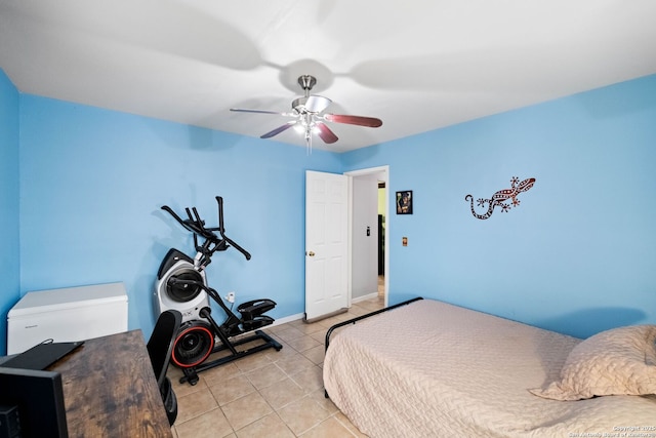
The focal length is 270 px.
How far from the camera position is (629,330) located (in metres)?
1.56

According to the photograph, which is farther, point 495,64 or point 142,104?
point 142,104

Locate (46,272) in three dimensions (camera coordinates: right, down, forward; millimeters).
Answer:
(-2406, 456, 2328)

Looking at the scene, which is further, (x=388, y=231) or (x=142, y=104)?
(x=388, y=231)

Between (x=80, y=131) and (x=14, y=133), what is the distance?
408 millimetres

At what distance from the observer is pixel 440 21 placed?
1.41m

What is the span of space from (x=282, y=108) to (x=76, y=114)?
1.83 meters

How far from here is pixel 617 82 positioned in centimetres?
207

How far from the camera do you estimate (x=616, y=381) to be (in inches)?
50.4

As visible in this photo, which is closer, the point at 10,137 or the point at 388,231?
the point at 10,137

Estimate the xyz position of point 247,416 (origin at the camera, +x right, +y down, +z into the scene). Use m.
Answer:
(-0.61, 1.51, 2.07)

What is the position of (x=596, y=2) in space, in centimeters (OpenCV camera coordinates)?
(127, -102, 129)

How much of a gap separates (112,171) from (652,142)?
4.44 meters

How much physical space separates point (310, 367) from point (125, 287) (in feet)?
6.51

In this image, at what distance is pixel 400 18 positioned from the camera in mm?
1393

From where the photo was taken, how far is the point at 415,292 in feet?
11.3

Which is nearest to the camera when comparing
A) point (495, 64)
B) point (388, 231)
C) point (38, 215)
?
point (495, 64)

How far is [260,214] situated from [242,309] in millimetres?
1179

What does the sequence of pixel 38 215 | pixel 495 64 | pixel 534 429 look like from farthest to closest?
pixel 38 215
pixel 495 64
pixel 534 429

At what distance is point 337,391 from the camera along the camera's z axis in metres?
2.15

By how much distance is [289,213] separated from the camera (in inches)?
150

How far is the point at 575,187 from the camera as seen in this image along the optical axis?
2271 millimetres

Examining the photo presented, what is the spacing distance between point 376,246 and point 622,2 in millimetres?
4121
